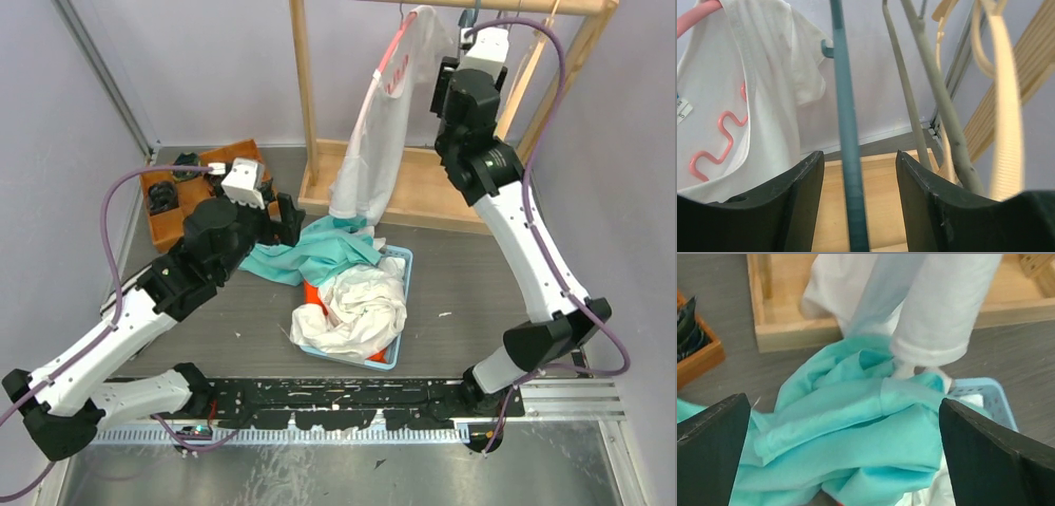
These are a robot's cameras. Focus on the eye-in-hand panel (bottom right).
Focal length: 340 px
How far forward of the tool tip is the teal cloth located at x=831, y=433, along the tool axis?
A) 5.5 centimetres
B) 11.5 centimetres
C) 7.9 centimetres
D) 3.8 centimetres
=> C
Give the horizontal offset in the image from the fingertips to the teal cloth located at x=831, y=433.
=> 1.5 centimetres to the left.
